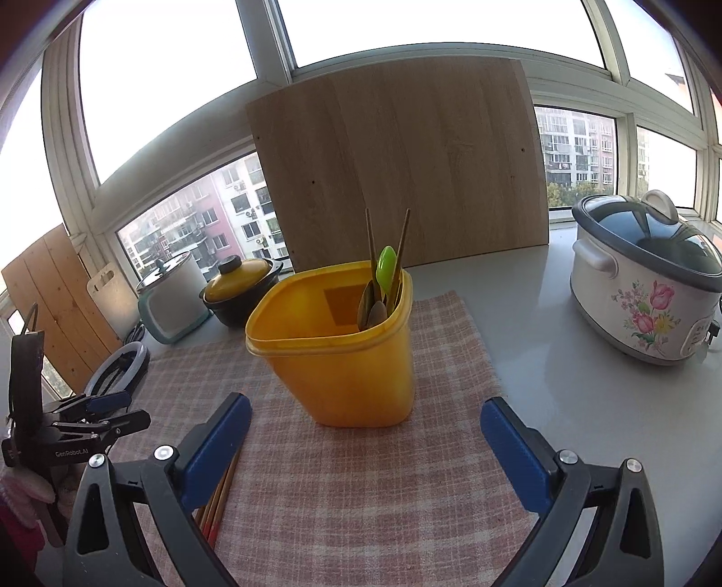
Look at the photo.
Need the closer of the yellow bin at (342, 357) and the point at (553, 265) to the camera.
the yellow bin at (342, 357)
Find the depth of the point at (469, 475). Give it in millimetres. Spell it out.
two hundred nine millimetres
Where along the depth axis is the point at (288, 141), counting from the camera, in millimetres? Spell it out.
four hundred twenty-four millimetres
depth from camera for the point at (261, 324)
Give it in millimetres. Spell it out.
two hundred fifty-five millimetres
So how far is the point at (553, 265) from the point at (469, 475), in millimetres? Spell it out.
four hundred twenty-one millimetres
